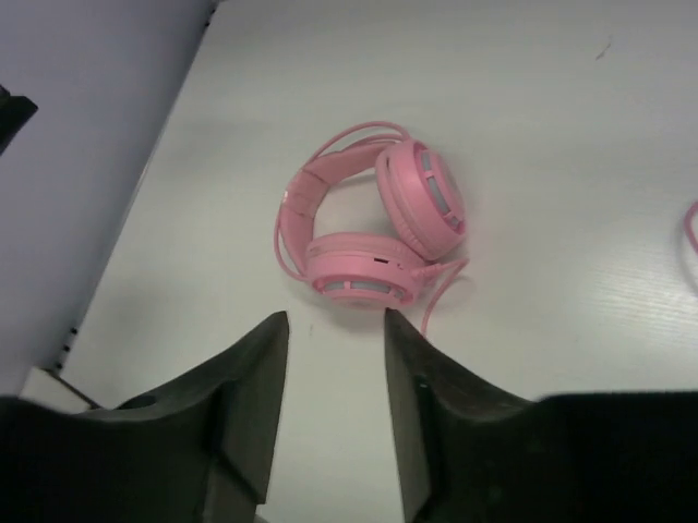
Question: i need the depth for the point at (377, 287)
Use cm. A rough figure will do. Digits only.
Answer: 34

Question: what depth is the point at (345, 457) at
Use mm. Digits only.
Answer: 392

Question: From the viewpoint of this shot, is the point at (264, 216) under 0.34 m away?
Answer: No.

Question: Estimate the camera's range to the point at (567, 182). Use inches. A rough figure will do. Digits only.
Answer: 15

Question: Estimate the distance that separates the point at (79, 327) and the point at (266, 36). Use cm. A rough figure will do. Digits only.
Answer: 54

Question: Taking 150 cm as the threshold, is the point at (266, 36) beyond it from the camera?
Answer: No.

